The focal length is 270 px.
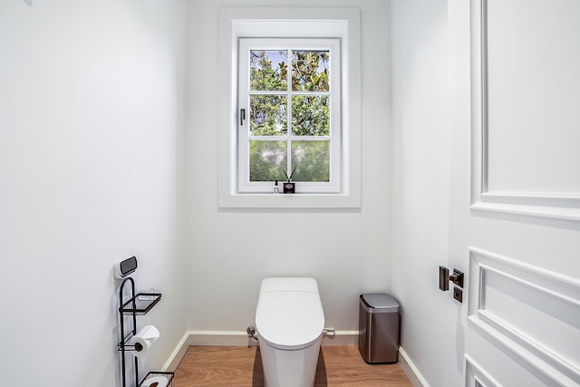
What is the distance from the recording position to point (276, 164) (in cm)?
203

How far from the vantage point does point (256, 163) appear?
203 cm

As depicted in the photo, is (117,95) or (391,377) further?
(391,377)

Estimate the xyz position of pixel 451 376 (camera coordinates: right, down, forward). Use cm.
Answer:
(68, 77, 115)

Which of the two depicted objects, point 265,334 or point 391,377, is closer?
point 265,334

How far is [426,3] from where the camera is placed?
1362mm

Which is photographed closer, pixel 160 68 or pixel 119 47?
pixel 119 47

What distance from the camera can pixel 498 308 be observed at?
0.74 metres

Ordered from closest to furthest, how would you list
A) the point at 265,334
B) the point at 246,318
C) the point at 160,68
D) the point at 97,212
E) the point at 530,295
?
1. the point at 530,295
2. the point at 97,212
3. the point at 265,334
4. the point at 160,68
5. the point at 246,318

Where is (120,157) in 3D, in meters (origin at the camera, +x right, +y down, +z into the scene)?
(-0.67, -0.14, 1.08)

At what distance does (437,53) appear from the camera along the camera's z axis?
1271 millimetres

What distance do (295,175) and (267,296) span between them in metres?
0.89

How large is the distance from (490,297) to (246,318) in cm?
147

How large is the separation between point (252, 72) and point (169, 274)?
1.51 m

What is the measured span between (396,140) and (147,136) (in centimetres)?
145

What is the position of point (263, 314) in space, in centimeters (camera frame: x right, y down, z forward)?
(-13, 60, 136)

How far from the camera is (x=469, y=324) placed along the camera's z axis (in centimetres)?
85

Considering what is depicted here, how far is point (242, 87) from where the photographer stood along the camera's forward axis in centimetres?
202

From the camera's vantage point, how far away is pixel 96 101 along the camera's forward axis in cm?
94

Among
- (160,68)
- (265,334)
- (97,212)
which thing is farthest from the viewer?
(160,68)

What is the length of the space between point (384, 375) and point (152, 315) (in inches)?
51.4

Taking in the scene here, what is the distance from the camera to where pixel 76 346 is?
0.85 metres

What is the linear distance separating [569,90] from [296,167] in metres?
1.55
